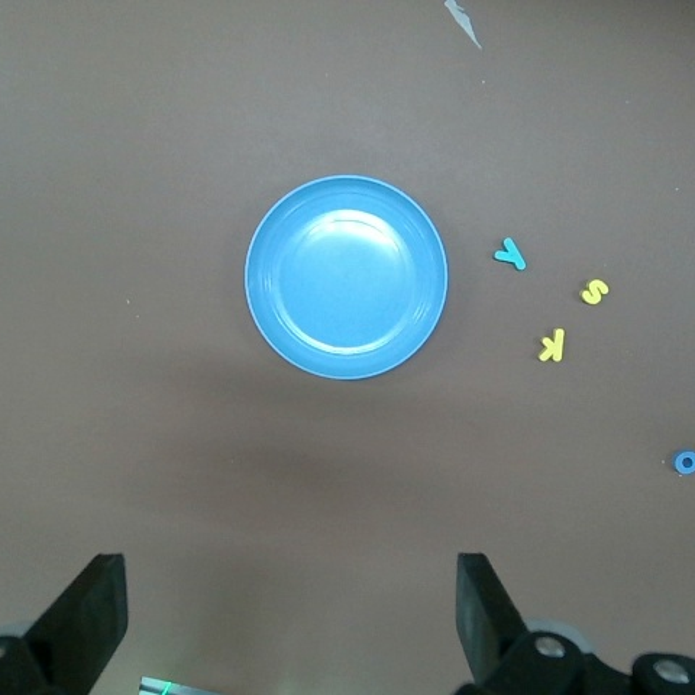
In which lateral direction, left or right, does the blue plate at column 345, row 274 sit relative to the gripper? right
For the blue plate at column 345, row 274, give the up-or-down offset from the gripper's boresight in the wrist image. (Unit: centimeters) Roughly is fine. Leave out the unit. Positive means up. 11
gripper pushed 67 cm where it points... still short of the blue plate at column 345, row 274? No.
